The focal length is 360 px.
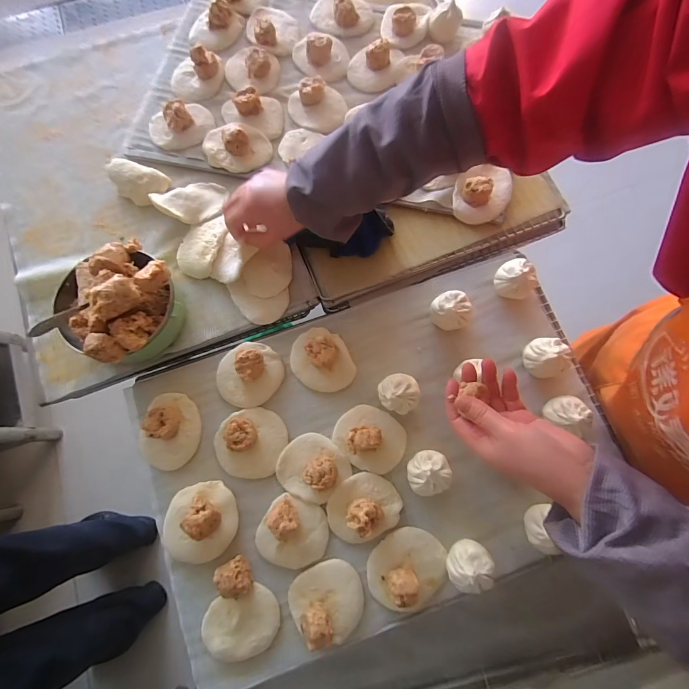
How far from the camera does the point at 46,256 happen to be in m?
0.533

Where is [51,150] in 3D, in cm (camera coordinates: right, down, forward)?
(-47.0, -31.2, 57.7)

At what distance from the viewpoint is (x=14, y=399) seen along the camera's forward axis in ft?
3.796

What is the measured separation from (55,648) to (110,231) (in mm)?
848

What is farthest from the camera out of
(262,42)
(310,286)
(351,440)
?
(262,42)

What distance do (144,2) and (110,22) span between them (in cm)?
23.9

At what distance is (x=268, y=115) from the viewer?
22.72 inches

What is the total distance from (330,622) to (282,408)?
255 millimetres

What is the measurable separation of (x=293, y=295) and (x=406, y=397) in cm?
21.4

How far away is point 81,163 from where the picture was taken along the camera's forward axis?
1.887 ft

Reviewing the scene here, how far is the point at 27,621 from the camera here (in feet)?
2.634

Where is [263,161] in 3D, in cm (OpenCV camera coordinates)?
(-12.7, -28.8, 56.5)

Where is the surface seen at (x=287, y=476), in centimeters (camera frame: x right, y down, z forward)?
(-7.3, 17.0, 46.4)

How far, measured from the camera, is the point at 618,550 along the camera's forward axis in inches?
10.45

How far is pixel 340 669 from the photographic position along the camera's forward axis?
527mm

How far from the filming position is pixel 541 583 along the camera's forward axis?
54.7 centimetres

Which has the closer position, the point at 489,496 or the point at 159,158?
the point at 489,496

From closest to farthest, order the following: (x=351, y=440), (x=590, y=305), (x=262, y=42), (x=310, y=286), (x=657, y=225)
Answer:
1. (x=351, y=440)
2. (x=310, y=286)
3. (x=262, y=42)
4. (x=657, y=225)
5. (x=590, y=305)

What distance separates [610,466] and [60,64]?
3.160 ft

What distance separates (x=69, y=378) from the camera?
0.490m

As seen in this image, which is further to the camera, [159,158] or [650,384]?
[159,158]

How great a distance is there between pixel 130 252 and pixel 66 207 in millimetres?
187

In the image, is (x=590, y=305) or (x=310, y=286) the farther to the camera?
(x=590, y=305)
